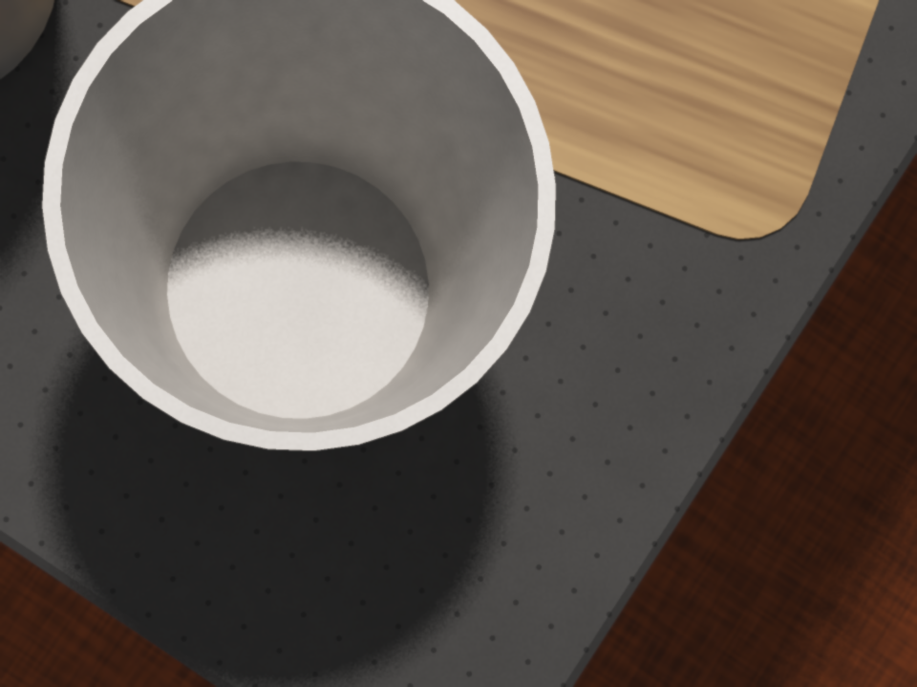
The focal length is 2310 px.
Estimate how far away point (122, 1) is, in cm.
50.0
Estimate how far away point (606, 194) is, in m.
0.502
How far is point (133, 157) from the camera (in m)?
0.436
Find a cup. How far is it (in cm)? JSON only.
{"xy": [299, 212], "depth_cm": 49.3}
